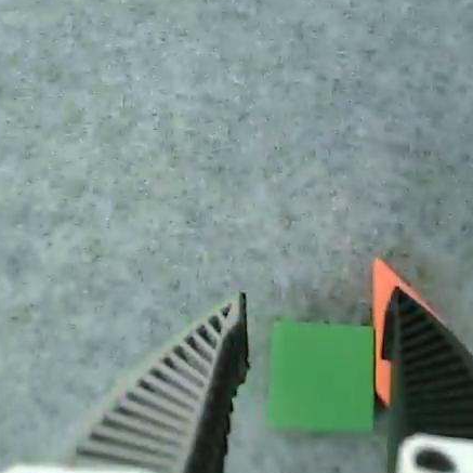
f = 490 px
The true width of the green square is 0.03 metres.
The depth at the orange triangle is 0.18 metres.
Along the camera's viewing axis, the green square is 0.17 metres out.
